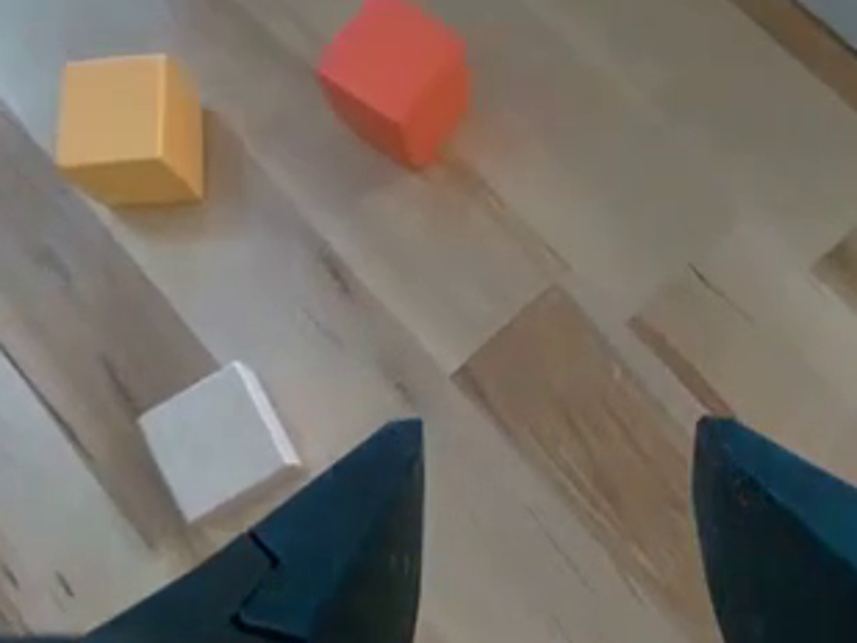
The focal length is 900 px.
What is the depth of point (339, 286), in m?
0.247
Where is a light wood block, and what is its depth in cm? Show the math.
Position in the image: (217, 436)
Endpoints: (163, 471), (272, 411)
Span in pixels = √((272 − 163)² + (471 − 411)²) = 124 px
Real span ≈ 3.1 cm
Depth = focal length × real span ÷ span in pixels = 900 × 3.1 ÷ 124 = 22.5 cm
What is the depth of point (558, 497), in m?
0.228
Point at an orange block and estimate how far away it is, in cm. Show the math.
Position in the image: (395, 73)
Endpoints: (336, 39), (461, 117)
Span in pixels = √((461 − 336)² + (117 − 39)²) = 147 px
Real span ≈ 3.9 cm
Depth = focal length × real span ÷ span in pixels = 900 × 3.9 ÷ 147 = 23.9 cm
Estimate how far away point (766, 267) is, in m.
0.239
